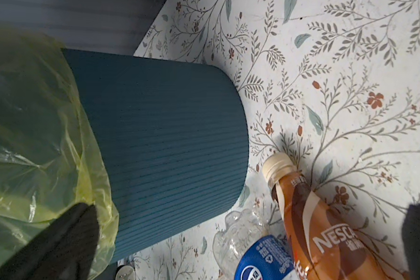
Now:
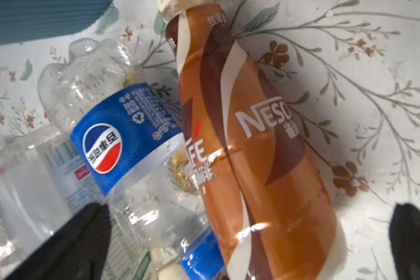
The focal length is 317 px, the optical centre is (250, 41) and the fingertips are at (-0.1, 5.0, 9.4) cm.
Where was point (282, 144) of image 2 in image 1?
[345, 254]
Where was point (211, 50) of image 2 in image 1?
[296, 201]
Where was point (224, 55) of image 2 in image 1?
[304, 202]
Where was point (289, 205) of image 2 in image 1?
out of view
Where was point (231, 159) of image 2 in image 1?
[315, 269]
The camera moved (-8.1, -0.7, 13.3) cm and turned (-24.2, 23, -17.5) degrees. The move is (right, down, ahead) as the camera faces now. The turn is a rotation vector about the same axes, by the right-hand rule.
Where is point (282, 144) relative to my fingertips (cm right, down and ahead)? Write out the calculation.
Same point in image 1: (345, 254)
Lens distortion: small
Without the rotation = (345, 254) rotated by (24.2, -23, 17.5) degrees = (172, 92)
Shift in x = 172 - 282 = -110 px
Pixels from centre = 172 - 250 = -78 px
Depth = (focal length * move right - pixels from centre * move ahead) / shift = (317 * (-8.1) - (-78) * 13.3) / (-110) = (-2567.7 - (-1037.4)) / (-110) = -1530.3 / (-110) = 13.9 cm
Right of the camera: about 1.4 cm
Down from the camera: about 4.2 cm
Offset = (right, down, depth) - fingertips = (1.4, 4.2, 13.9) - (-0.1, 5.0, 9.4) = (1.5, -0.8, 4.5) cm
If I closed now, would that point be between the fingertips? no
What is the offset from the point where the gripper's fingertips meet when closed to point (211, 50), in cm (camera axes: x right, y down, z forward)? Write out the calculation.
Same point in image 1: (296, 201)
Lens distortion: small
Without the rotation = (296, 201) rotated by (24.2, -23, 17.5) degrees = (141, 46)
Shift in x = 141 - 211 = -70 px
Pixels from centre = 141 - 250 = -109 px
Depth = (focal length * move right - pixels from centre * move ahead) / shift = (317 * (-8.1) - (-109) * 13.3) / (-70) = (-2567.7 - (-1449.7)) / (-70) = -1118 / (-70) = 16.0 cm
Right of the camera = (x - centre x) * depth / focal length = (211 - 250) * 16.0 / 317 = -2.0 cm
Down from the camera = (y - centre y) * depth / focal length = (50 - 41) * 16.0 / 317 = 0.5 cm
Offset = (right, down, depth) - fingertips = (-2.0, 0.5, 16.0) - (-0.1, 5.0, 9.4) = (-1.9, -4.5, 6.6) cm
If I closed now, would that point be between the fingertips? no
